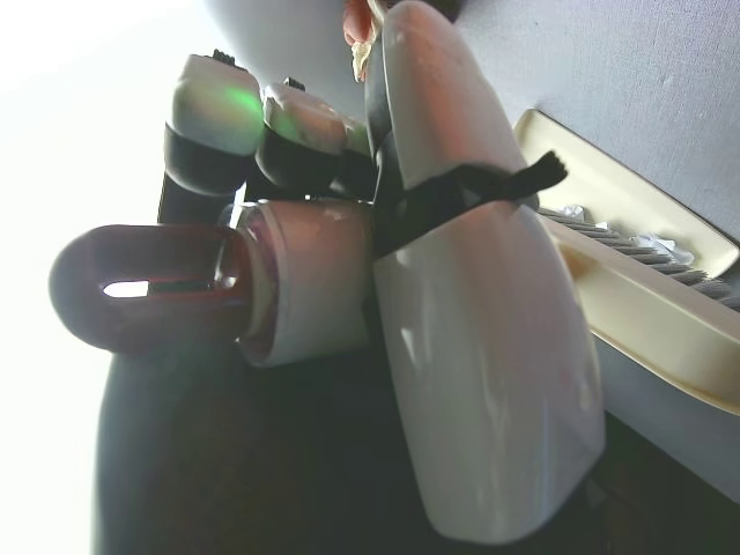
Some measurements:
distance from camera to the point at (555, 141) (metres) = 0.267
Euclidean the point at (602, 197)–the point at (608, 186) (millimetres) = 10
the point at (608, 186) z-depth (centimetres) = 26.2
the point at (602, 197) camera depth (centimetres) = 27.1
